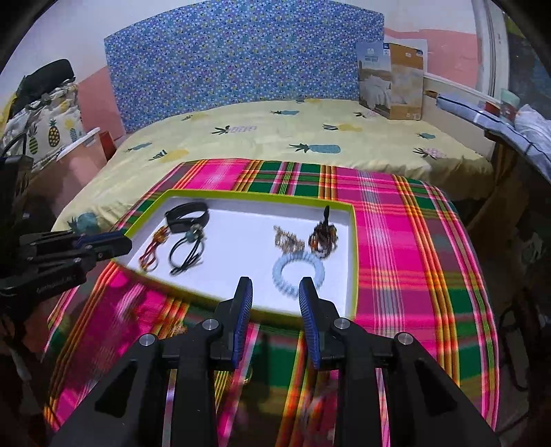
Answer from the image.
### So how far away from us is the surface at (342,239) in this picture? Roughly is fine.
approx. 25 centimeters

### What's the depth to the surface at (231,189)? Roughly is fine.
approx. 35 centimeters

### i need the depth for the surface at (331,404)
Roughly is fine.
approx. 12 centimeters

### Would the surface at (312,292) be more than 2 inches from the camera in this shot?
yes

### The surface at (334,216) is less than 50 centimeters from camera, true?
yes

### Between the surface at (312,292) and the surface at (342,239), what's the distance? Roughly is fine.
approx. 16 centimeters

